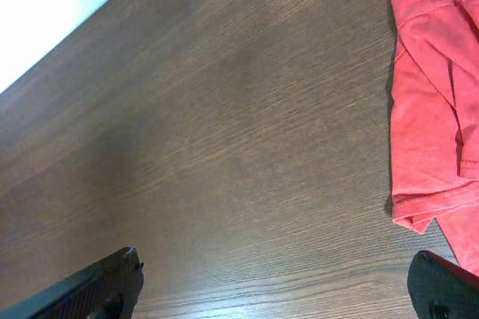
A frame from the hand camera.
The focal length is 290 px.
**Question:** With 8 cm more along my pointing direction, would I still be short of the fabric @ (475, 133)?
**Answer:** yep

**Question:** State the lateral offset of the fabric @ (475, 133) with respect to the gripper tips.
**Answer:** right 160 mm

